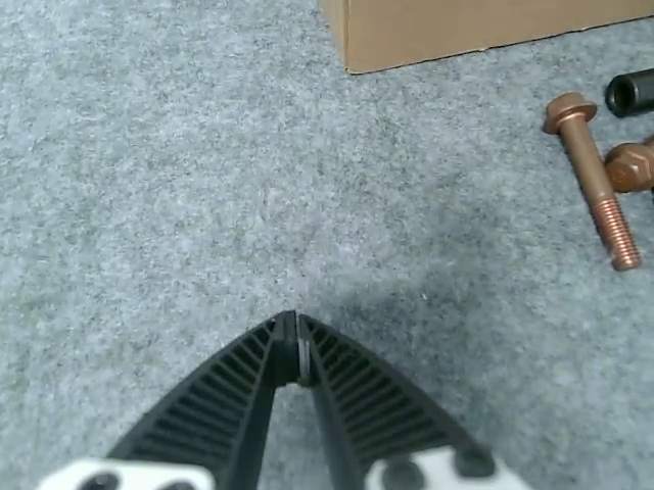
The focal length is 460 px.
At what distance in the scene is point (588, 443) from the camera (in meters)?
0.152

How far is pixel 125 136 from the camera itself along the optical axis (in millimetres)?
209

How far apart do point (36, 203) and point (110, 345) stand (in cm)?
7.4

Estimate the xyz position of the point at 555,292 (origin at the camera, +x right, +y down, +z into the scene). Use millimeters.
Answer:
(86, 18, 174)

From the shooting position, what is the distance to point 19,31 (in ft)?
0.788

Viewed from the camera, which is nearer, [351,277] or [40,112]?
[351,277]

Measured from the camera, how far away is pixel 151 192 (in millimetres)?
196

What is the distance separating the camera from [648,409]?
0.156 m

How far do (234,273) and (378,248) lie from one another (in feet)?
0.189

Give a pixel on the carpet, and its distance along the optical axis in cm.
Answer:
(203, 154), 20.4 cm

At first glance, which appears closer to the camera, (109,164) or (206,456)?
(206,456)

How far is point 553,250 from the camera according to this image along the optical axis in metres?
0.181

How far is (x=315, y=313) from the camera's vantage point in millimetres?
173

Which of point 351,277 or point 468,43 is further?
point 468,43

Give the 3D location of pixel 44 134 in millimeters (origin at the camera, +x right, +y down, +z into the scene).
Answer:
(-128, -50, 211)

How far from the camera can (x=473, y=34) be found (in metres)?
0.213

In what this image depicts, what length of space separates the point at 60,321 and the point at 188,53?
0.456ft

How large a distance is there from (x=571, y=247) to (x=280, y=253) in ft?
0.375

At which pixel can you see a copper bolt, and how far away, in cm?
(592, 174), 18.3 cm
